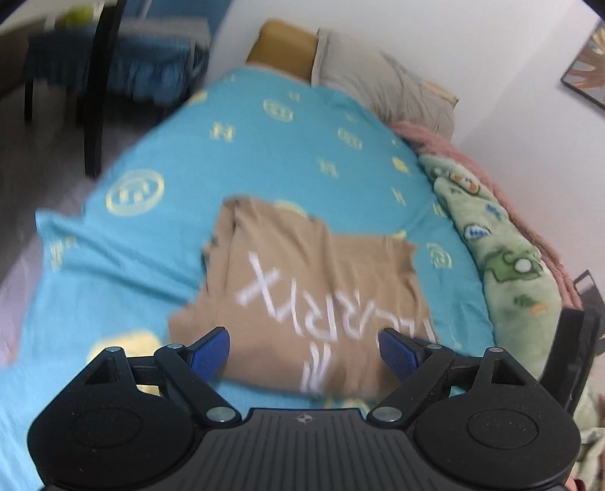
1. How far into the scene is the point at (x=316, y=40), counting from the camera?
89.9 centimeters
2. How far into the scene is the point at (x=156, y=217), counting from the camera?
28.7 centimeters
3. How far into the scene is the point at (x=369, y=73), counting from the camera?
89.6 centimeters
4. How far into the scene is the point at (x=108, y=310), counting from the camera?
19.9 centimeters
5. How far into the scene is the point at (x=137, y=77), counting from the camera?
71.4 centimeters
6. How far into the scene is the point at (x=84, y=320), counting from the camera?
18.3 centimeters
